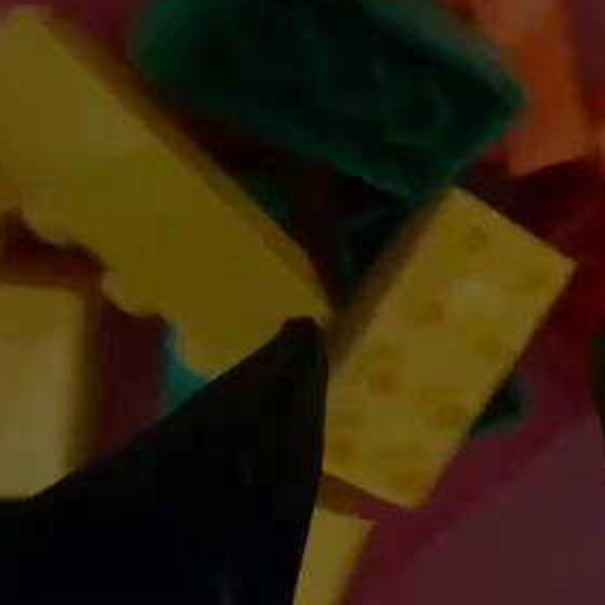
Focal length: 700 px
> If you stood facing the lens, would the yellow brick @ x=436, y=348 be on your right compared to the green brick @ x=322, y=37?
No
> After a pan to centre the yellow brick @ x=436, y=348 that stops halfway, on which side of centre does the yellow brick @ x=436, y=348 remain, left or right?
Right
